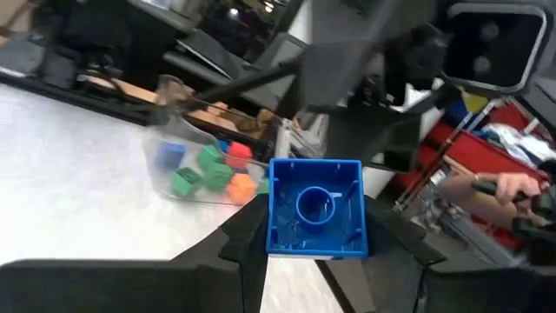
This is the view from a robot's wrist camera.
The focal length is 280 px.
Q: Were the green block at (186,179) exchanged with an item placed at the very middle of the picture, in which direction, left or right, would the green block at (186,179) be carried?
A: Right
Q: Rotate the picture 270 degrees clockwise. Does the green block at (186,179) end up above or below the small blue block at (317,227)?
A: Below
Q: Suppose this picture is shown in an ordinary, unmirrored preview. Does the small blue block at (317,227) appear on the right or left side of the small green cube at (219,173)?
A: Right
